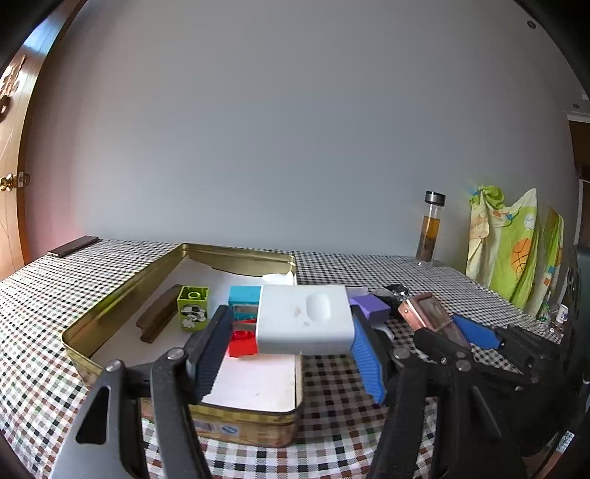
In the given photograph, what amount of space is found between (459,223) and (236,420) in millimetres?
842

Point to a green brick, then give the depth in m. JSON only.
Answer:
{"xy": [193, 308], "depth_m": 0.206}

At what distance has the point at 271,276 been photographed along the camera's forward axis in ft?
1.206

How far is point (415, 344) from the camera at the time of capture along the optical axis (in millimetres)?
144

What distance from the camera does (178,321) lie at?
0.751 feet

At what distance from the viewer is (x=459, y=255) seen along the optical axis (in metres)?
0.659

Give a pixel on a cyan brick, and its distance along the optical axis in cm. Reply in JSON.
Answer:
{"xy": [243, 297], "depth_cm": 24.8}

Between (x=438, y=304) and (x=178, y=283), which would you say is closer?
(x=438, y=304)

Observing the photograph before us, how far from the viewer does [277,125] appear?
1.589ft

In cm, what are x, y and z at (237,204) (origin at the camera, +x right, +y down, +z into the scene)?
(-12.4, -11.3, 53.1)

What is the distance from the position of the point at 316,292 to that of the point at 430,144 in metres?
0.690

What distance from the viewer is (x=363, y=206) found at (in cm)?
56.9

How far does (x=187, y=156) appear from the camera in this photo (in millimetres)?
480

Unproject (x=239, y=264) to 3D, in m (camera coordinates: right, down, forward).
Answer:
(-0.082, 0.022, 0.368)

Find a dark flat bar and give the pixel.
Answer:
(74, 246)

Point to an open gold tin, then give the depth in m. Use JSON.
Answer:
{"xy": [122, 295], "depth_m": 0.193}

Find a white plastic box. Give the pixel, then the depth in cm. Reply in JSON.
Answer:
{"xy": [304, 319], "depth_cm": 10.4}

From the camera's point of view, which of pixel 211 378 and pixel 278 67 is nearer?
pixel 211 378

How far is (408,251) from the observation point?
2.058 ft

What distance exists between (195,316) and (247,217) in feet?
1.201

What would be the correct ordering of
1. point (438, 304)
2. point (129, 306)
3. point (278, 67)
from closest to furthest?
point (438, 304) < point (129, 306) < point (278, 67)

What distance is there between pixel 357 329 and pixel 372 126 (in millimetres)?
584

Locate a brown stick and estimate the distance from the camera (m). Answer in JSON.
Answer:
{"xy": [159, 317], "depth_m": 0.201}
